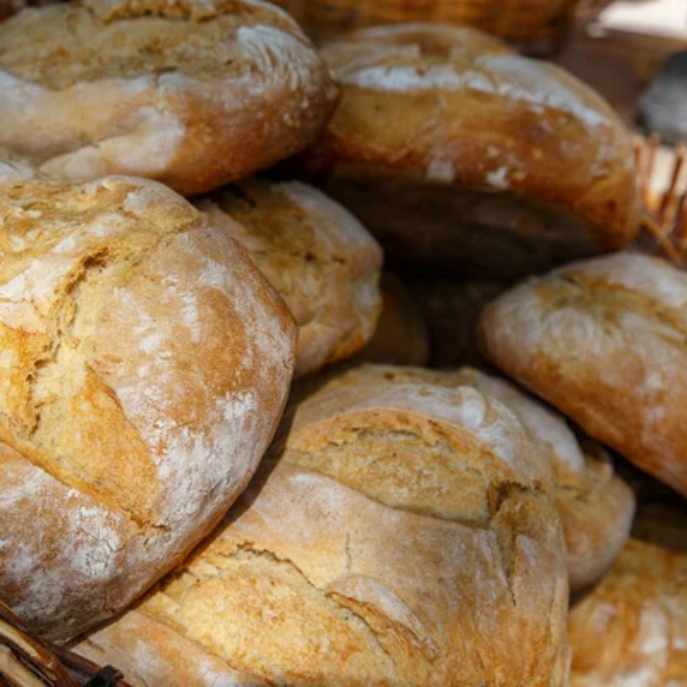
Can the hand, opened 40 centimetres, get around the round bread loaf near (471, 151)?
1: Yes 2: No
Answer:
1
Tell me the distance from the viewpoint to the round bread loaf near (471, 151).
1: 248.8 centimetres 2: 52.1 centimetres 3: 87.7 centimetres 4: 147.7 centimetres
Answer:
3
